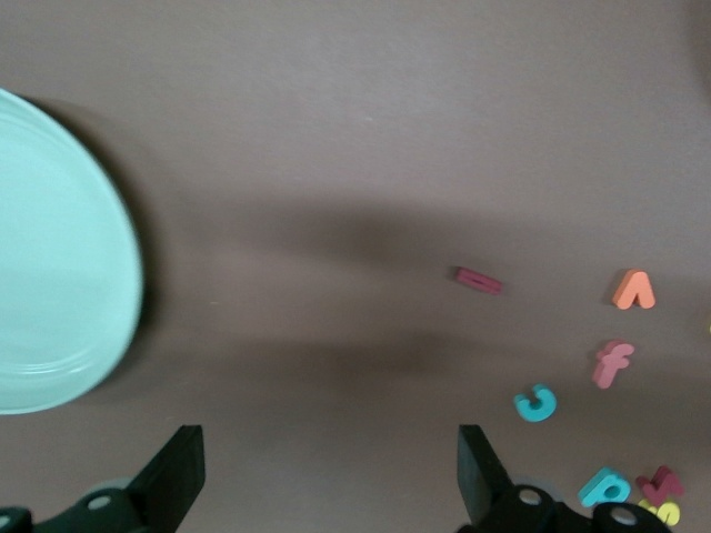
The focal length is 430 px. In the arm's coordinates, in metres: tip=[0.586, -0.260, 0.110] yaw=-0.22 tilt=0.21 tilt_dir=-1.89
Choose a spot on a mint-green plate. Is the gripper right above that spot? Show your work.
Mint-green plate: at (70, 258)
Spot straight below the gripper: (346, 316)
Gap right in the picture ≈ -0.166 m
Gap up in the picture ≈ 0.043 m
Picture right, in the arm's axes = (cos(yaw), sin(yaw)) = (cos(-0.22), sin(-0.22)) = (0.976, -0.218)
Picture up, in the arm's axes = (-sin(yaw), cos(yaw)) = (0.218, 0.976)
Move = gap right · picture right + gap up · picture up = -0.166 · (0.976, -0.218) + 0.043 · (0.218, 0.976) = (-0.153, 0.078) m
Goal = tip + move = (0.586, -0.260) + (-0.153, 0.078) = (0.433, -0.182) m
Length of the move = √((-0.153)² + 0.078²) = 0.172 m
Lined up (within 0.02 m)? 0.172 ≥ 0.02, so no
